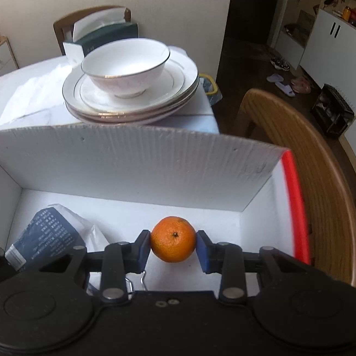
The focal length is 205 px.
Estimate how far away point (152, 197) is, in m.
0.203
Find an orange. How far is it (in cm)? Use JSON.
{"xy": [173, 239], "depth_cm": 13.3}
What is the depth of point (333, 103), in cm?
122.5
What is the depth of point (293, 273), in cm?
6.1
